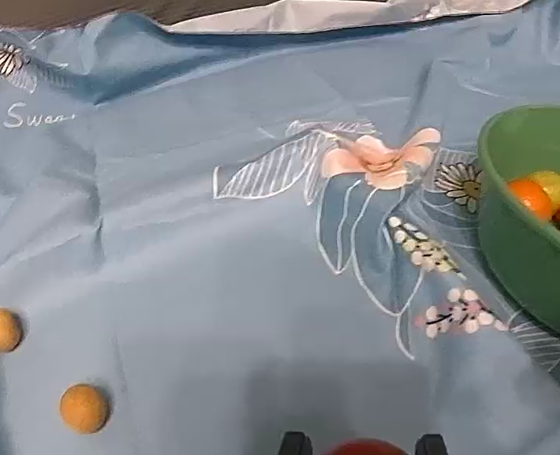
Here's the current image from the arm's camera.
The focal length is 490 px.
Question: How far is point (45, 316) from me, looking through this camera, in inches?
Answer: 11.6 in

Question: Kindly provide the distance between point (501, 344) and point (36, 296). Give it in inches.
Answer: 11.4 in

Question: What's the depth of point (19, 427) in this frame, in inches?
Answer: 9.2 in

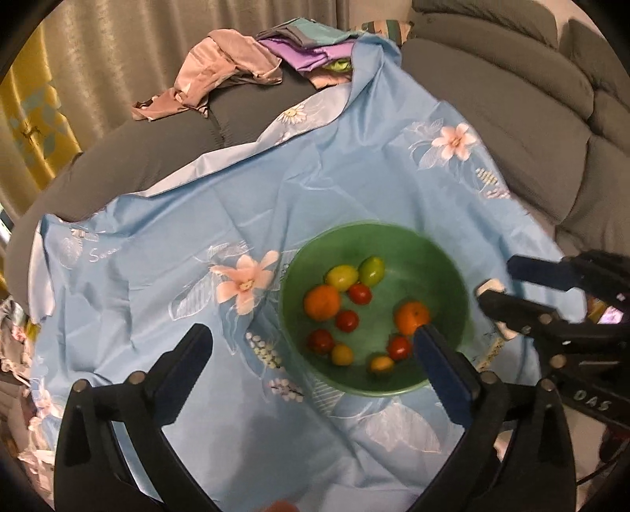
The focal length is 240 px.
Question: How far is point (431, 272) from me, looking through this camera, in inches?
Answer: 11.2 in

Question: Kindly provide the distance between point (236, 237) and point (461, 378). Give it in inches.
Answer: 14.6 in

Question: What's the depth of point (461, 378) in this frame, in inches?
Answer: 2.6 in

